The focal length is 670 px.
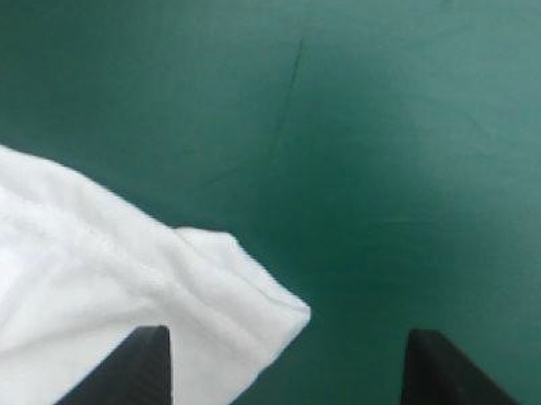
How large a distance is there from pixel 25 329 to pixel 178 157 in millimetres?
60

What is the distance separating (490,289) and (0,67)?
0.137 m

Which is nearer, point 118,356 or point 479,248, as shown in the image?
point 118,356

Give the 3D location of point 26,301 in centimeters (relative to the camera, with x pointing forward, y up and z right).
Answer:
(17.4, -2.5, -6.3)

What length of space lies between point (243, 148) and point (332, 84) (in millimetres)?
28

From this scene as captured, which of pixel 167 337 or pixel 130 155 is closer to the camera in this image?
pixel 167 337

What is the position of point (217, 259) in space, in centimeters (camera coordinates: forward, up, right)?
(17.0, -1.4, -1.3)

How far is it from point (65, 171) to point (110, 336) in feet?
0.142

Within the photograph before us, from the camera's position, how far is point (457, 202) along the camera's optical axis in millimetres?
168

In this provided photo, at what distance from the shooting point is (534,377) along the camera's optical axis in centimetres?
17.2

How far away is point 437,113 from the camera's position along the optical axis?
0.166m

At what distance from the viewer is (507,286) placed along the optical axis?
0.169m

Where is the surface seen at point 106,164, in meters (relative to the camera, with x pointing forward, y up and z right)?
(0.174, 0.010, -0.043)

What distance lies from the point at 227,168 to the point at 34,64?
2.20 inches

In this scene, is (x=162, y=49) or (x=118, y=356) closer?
(x=118, y=356)

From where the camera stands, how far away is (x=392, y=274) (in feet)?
0.565

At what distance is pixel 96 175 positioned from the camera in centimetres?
17.5

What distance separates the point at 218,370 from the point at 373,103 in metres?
0.078

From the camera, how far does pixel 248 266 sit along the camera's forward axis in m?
0.171

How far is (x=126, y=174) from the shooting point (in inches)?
6.86

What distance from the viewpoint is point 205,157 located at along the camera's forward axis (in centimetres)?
17.2
